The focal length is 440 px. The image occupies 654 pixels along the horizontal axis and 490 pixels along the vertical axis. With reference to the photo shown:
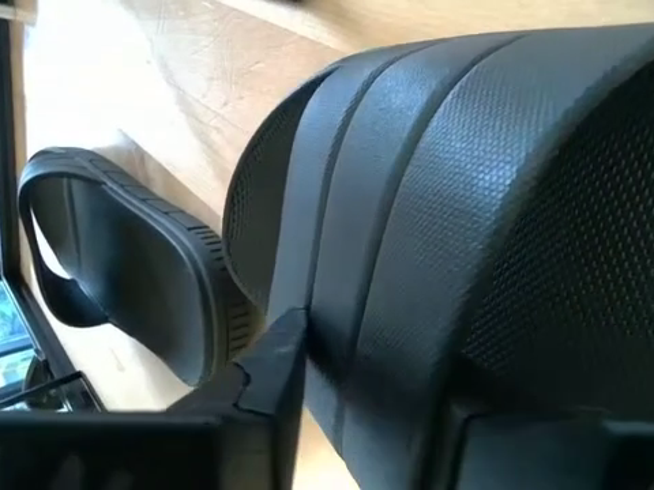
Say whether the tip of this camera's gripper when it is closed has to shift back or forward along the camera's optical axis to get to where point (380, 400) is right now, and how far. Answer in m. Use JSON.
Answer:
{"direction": "back", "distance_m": 0.027}

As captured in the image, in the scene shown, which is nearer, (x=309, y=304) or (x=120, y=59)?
(x=309, y=304)

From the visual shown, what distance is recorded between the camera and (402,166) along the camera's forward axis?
8.0 centimetres

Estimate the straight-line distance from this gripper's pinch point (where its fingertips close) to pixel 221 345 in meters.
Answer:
0.106

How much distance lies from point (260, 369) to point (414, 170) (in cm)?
4.2

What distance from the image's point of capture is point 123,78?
0.867 feet

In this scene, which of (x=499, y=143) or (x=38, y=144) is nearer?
(x=499, y=143)

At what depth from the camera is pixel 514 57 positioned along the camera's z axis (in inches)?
2.87

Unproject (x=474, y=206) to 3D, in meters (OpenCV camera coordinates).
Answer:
(0.023, -0.006, 0.069)

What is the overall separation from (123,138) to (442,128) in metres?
0.259

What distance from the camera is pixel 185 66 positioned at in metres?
0.219

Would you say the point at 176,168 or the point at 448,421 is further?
the point at 176,168

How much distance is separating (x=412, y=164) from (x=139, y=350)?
30.2 cm

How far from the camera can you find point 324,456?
0.651ft

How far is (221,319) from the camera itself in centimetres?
19.5

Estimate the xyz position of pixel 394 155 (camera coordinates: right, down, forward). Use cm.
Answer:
(1.2, -1.6, 8.1)

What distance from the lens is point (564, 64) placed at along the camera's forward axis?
66 mm

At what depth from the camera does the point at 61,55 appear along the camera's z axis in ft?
1.058

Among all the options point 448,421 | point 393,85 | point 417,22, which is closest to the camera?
point 448,421

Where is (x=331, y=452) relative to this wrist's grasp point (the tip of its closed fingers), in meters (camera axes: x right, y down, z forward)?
(-0.002, 0.072, 0.085)

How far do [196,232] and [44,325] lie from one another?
1.255 feet

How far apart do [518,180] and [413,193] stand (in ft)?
0.059

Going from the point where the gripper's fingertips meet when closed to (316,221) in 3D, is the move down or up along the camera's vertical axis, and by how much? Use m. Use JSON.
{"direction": "up", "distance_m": 0.025}

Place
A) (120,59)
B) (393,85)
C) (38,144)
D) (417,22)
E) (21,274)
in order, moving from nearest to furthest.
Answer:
(393,85) → (417,22) → (120,59) → (38,144) → (21,274)

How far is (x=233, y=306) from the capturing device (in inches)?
7.87

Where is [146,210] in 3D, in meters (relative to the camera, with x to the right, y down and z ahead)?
(-0.095, -0.018, 0.226)
